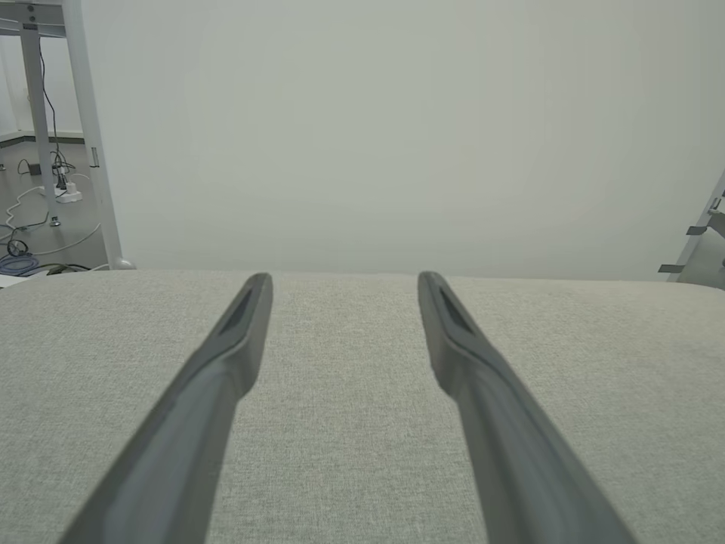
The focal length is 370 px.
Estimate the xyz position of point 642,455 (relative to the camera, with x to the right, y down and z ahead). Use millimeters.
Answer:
(201, 133, 279)

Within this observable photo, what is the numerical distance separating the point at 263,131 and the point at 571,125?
533 mm

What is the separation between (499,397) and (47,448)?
29.0cm

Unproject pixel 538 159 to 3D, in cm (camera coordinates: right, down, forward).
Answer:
(31.6, -20.5, 68.5)

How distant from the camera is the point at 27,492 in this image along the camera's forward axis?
19.6 cm

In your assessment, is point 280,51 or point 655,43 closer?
point 280,51

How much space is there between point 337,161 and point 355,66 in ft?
0.493

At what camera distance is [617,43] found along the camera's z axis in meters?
0.603

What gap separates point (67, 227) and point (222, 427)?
1713mm

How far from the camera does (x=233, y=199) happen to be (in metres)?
0.647

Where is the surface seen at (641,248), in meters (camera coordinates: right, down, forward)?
(0.592, -0.051, 0.821)

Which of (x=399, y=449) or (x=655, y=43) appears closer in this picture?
(x=399, y=449)

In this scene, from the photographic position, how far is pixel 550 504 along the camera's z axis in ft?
0.181

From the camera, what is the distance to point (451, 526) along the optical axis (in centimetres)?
22.0

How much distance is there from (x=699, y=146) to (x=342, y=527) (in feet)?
2.973

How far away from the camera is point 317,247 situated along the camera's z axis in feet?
2.348

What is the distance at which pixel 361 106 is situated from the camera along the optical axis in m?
0.597

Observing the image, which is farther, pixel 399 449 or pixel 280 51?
pixel 280 51

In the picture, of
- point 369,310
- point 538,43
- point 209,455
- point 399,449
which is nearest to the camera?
point 209,455

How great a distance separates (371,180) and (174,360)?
0.469 meters

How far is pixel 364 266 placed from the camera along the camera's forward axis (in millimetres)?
750

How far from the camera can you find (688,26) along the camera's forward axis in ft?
1.980

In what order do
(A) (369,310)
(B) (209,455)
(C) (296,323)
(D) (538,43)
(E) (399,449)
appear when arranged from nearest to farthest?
(B) (209,455) < (E) (399,449) < (C) (296,323) < (A) (369,310) < (D) (538,43)
